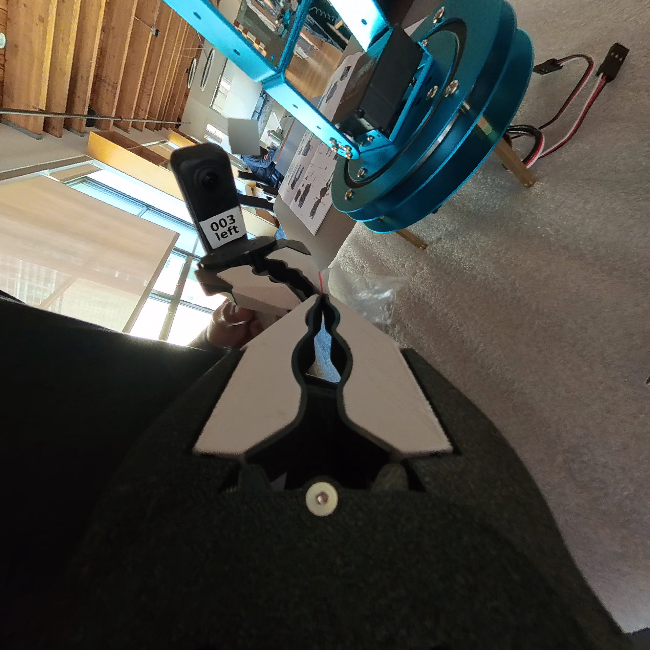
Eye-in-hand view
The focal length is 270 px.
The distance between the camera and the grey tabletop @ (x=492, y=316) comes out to 5.8 inches.
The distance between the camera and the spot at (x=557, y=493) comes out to 4.2 inches.
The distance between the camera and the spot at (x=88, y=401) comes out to 7.8 inches.
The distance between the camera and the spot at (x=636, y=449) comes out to 3.7 inches.
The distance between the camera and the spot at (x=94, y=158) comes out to 149.9 inches.
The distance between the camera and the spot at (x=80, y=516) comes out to 6.1 inches.
